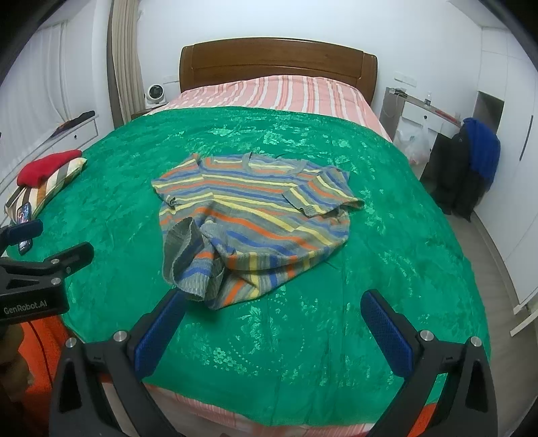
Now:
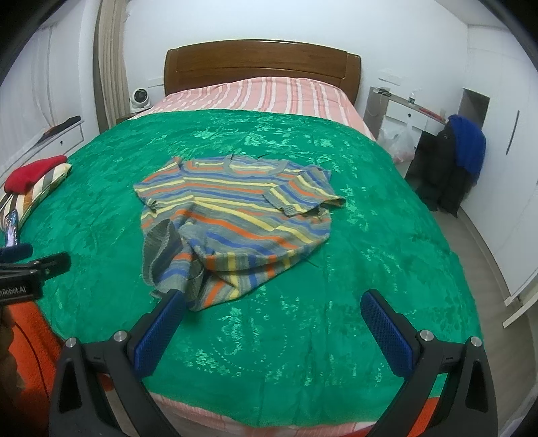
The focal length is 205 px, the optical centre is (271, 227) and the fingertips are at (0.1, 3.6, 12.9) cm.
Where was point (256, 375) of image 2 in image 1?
[272, 375]
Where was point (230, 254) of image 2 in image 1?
[251, 254]
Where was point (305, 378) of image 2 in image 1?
[320, 378]
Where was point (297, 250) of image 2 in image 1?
[317, 252]
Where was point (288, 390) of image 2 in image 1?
[302, 390]
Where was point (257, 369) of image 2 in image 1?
[273, 369]
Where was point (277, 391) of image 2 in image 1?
[292, 391]
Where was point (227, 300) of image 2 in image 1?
[246, 299]
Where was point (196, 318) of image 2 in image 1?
[214, 317]
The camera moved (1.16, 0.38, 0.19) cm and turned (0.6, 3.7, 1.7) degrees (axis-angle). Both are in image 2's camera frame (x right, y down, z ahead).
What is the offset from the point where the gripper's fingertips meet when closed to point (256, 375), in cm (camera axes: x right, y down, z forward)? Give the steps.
Match in image 1: (272, 375)
Lens distortion: too large to triangulate
Depth by eye: about 18.6 cm
Right of the camera: about -1.7 cm
Down from the camera: about 16.6 cm
Offset = (right, down, depth) - fingertips = (-1.7, 16.6, 18.6) - (0.1, 3.6, 12.9) = (-1.8, 13.0, 5.7) cm
Between the fingers? no
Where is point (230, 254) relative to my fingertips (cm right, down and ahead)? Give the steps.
Match in image 1: (251, 254)
Lens distortion: small
Corrected for the turn = (251, 254) rotated by (-0.6, -3.7, -1.7) degrees = (238, 257)
Shift in x = 238 - 230 = 8 px, too small to triangulate
Depth by eye: about 25.4 cm
Right of the camera: about -5.2 cm
Down from the camera: about 3.5 cm
Offset = (right, down, depth) - fingertips = (-5.2, 3.5, 25.4) - (0.1, 3.6, 12.9) = (-5.3, -0.1, 12.5) cm
Between the fingers? no
